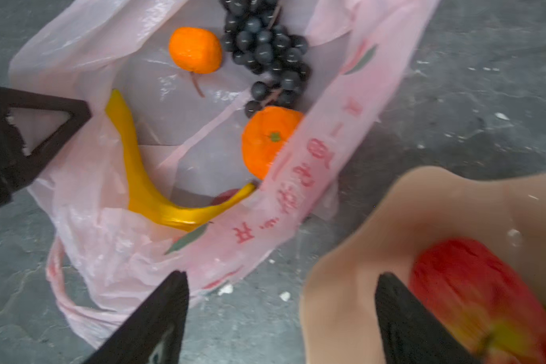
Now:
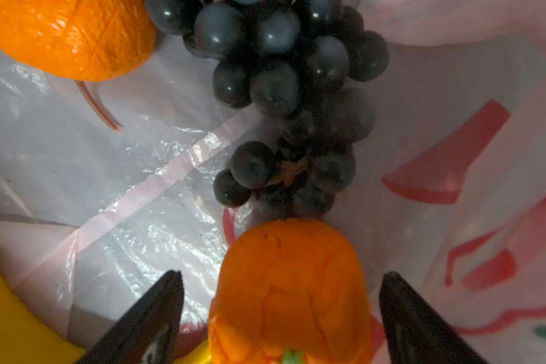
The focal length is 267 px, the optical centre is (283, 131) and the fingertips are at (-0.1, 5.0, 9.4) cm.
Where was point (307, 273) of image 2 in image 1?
[279, 117]
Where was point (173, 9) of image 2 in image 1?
[229, 40]
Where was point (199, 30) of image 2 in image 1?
[238, 39]
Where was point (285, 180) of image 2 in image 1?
[273, 97]
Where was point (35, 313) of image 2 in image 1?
[156, 188]
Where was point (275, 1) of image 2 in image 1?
[262, 29]
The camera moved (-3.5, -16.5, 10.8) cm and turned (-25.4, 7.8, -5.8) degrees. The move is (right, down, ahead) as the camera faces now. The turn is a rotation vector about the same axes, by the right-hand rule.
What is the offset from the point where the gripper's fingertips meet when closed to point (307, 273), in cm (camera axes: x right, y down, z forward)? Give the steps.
Match in image 1: (279, 117)
Lens distortion: small
Without the rotation = (279, 117) rotated by (25.4, -7.8, 5.8) degrees = (247, -17)
Parallax in y = -17 − 273 = -290 px
Pixels from centre = -17 − 131 = -148 px
Depth = (focal length × move down − pixels from centre × move ahead) / parallax = (267 × (-16.5) − (-148) × 10.8) / (-290) = (-4405.5 − (-1598.4)) / (-290) = -2807.1 / (-290) = 9.7 cm
Right of the camera ≈ 0.9 cm
Down from the camera ≈ 4.8 cm
From the fingertips = (right, down, depth) − fingertips = (0.9, 4.8, 9.7) − (-0.1, 5.0, 9.4) = (1.0, -0.2, 0.3) cm
Between the fingers? yes
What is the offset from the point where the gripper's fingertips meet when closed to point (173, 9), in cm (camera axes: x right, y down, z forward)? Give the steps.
Match in image 1: (229, 40)
Lens distortion: small, but non-square pixels can throw off triangulation
Depth ≈ 9.8 cm
Right of the camera ≈ -4.0 cm
Down from the camera ≈ -4.2 cm
From the fingertips = (right, down, depth) − fingertips = (-4.0, -4.2, 9.8) − (-0.1, 5.0, 9.4) = (-3.9, -9.2, 0.4) cm
Between the fingers? no
